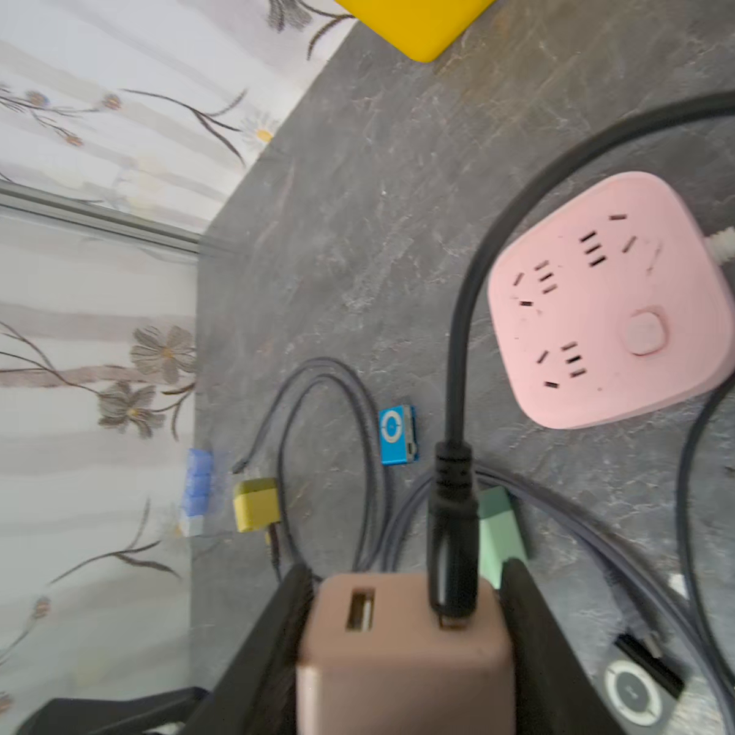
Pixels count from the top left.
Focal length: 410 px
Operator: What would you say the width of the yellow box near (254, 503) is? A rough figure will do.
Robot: Roughly 4 centimetres
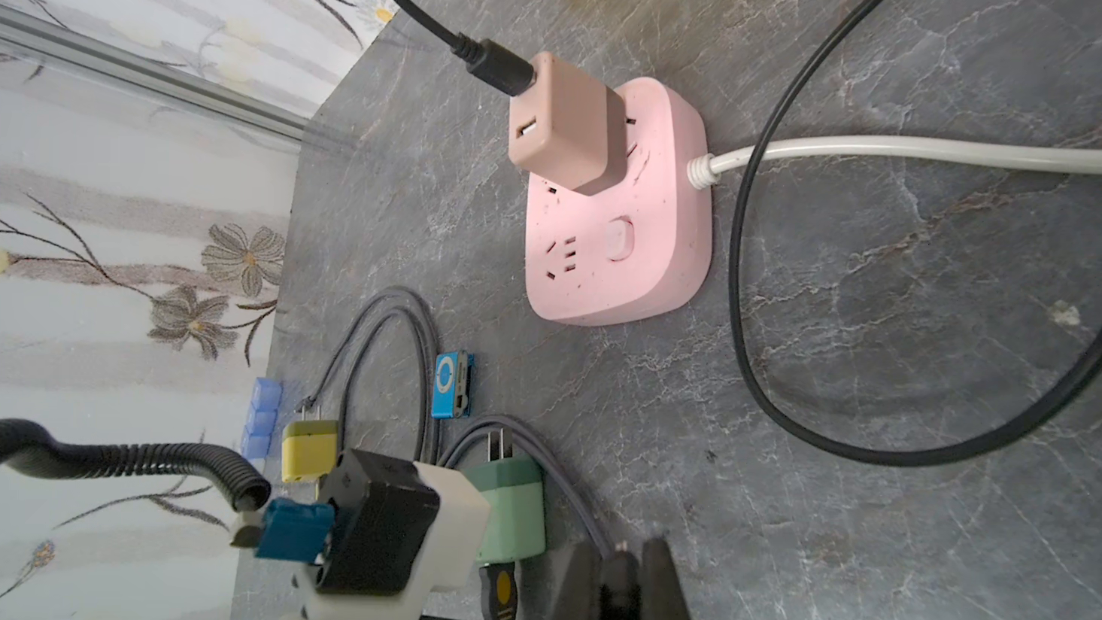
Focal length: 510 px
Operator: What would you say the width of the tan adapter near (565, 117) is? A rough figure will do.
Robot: Roughly 5 centimetres
